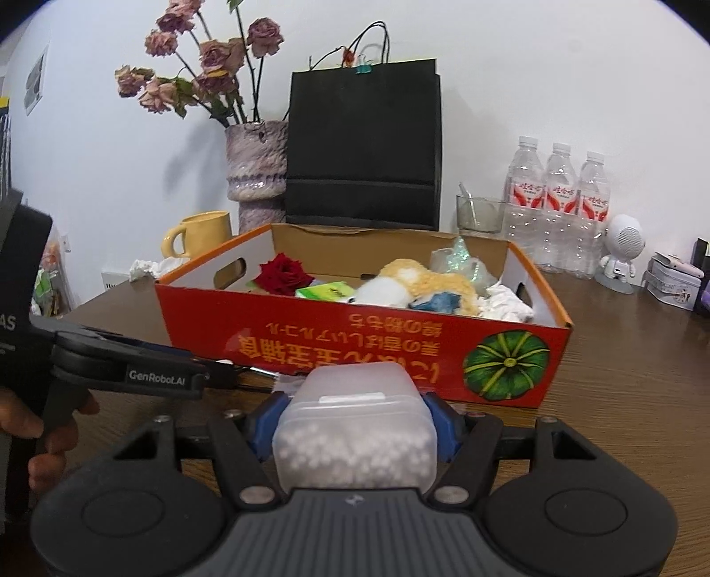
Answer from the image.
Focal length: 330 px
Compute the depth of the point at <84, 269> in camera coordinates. 108.5 centimetres
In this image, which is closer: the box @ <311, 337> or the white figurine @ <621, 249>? the box
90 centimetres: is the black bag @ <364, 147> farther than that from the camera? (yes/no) no
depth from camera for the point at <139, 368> 13.4 centimetres
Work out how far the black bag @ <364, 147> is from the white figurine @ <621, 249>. 46.6 centimetres
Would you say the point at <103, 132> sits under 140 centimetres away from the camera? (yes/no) yes
